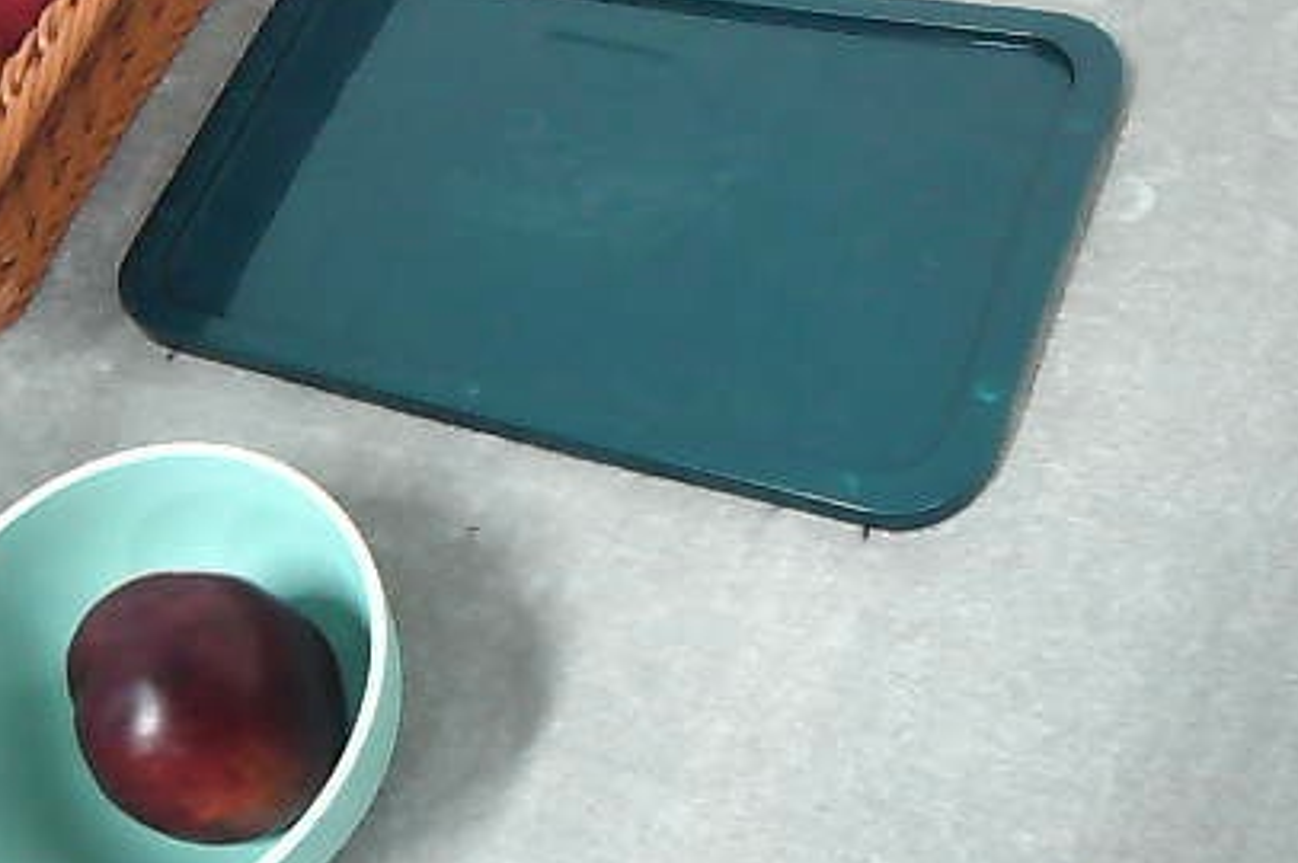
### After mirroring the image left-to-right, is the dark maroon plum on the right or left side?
Right

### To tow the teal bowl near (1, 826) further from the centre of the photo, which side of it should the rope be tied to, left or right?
Left

